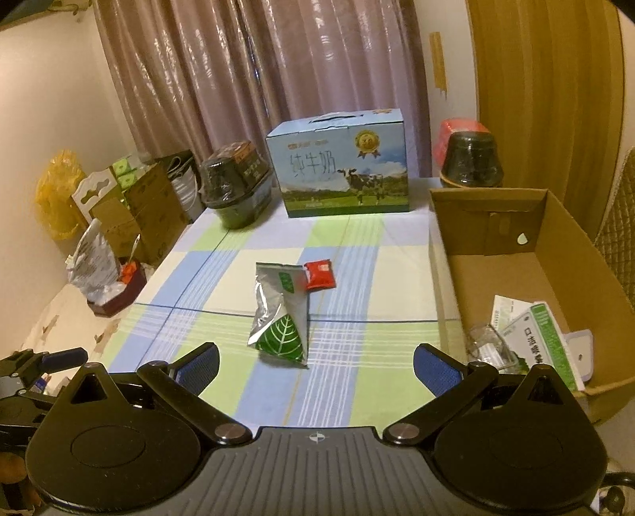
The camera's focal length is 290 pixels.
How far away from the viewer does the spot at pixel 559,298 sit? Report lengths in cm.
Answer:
about 34 centimetres
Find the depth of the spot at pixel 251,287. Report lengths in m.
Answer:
about 0.53 metres
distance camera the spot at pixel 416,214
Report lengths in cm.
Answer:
about 59 centimetres
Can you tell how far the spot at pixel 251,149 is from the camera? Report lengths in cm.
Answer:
about 64 centimetres
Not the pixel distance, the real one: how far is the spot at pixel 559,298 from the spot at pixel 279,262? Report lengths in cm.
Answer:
about 50 centimetres
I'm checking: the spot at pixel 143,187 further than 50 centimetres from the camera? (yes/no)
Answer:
yes
